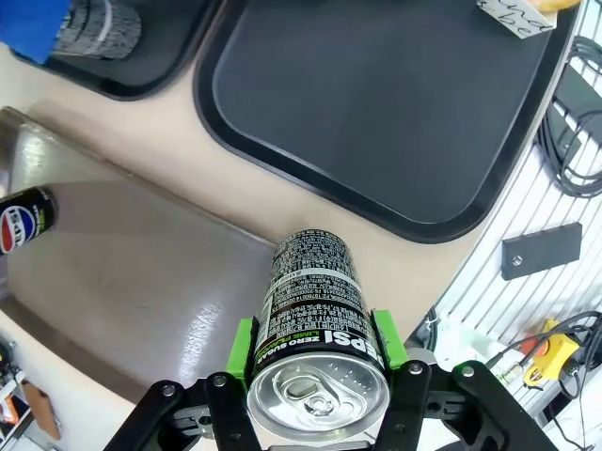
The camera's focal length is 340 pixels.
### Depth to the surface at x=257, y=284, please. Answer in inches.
12.0 inches

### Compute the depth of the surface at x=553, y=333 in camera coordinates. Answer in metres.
0.413 metres

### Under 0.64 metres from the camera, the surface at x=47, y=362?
yes

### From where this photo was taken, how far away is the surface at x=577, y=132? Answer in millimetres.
349 millimetres

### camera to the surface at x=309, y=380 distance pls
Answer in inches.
3.9 inches

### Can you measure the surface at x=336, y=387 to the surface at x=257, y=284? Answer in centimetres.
20.9 centimetres

